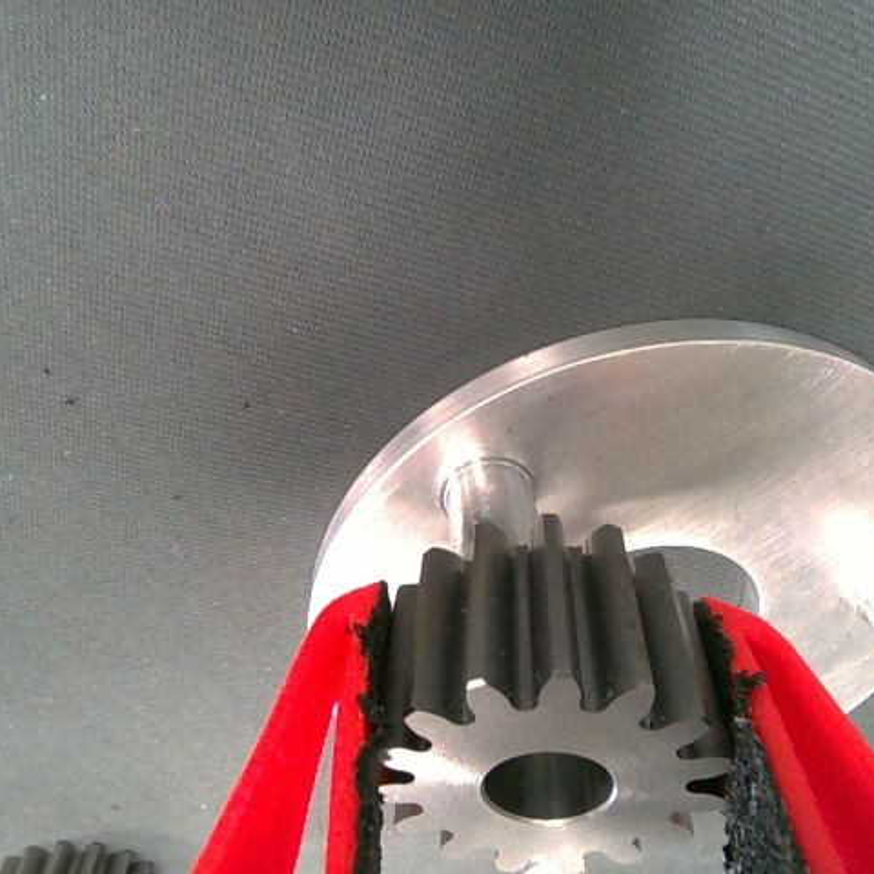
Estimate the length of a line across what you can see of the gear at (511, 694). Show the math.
Real size: about 3.8 cm
Endpoints: (385, 692), (714, 698)
Apparent size = sqrt((714 - 385)^2 + (698 - 692)^2) = 329 px
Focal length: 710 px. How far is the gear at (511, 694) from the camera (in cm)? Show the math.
Distance from the camera = focal length * real size / apparent size = 710 * 3.8 / 329 = 8.2 cm
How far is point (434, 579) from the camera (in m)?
0.091
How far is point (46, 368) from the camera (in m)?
0.107
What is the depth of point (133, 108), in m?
0.088
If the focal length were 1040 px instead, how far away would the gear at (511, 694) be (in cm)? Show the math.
Distance from the camera = focal length * real size / apparent size = 1040 * 3.8 / 329 = 12.0 cm
